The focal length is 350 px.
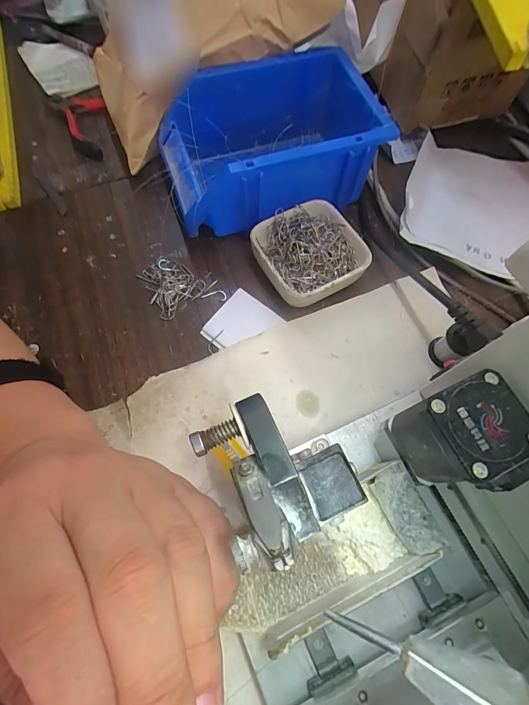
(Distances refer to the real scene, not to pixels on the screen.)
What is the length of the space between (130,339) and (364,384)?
0.636ft

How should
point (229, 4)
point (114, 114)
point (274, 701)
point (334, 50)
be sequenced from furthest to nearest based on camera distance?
point (114, 114)
point (334, 50)
point (229, 4)
point (274, 701)

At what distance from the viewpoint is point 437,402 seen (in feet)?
0.536

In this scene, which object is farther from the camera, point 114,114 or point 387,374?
point 114,114

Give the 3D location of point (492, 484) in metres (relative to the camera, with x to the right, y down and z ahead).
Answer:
(0.099, 0.057, 0.154)

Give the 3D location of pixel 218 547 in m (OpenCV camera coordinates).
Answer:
(-0.017, 0.072, 0.131)

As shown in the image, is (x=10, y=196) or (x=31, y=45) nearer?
(x=10, y=196)

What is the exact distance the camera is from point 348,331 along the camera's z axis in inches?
11.50

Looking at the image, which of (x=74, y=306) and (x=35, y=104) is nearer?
(x=74, y=306)

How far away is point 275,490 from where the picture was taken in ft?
0.424

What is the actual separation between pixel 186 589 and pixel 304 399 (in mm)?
176

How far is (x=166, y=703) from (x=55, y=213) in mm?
372

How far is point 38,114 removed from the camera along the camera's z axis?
1.277 ft

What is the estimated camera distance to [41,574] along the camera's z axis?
0.094m

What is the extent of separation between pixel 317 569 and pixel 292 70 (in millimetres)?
400

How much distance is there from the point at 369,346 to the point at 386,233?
0.395 feet

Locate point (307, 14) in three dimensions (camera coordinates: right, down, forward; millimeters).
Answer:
(37, -293, 306)

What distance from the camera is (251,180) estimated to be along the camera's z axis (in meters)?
0.272

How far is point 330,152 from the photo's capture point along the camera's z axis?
0.273 metres

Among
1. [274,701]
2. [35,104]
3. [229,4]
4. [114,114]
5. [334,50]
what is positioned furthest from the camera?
[35,104]

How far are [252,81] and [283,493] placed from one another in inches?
13.88

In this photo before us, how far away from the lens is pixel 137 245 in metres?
0.327

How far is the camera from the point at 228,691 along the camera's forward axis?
0.208 m
